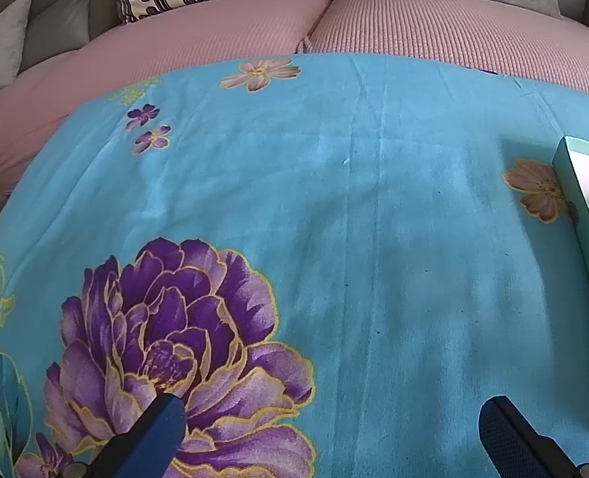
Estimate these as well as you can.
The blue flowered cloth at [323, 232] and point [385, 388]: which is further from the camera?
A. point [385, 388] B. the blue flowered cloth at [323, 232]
B. the blue flowered cloth at [323, 232]
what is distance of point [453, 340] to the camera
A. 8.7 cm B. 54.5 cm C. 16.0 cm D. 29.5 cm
C. 16.0 cm
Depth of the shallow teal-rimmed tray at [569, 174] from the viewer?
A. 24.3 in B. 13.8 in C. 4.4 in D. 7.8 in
D. 7.8 in
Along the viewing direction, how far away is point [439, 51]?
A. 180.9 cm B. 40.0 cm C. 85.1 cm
B. 40.0 cm
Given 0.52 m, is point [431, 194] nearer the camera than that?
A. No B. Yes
B. Yes
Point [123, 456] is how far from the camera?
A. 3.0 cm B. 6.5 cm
B. 6.5 cm
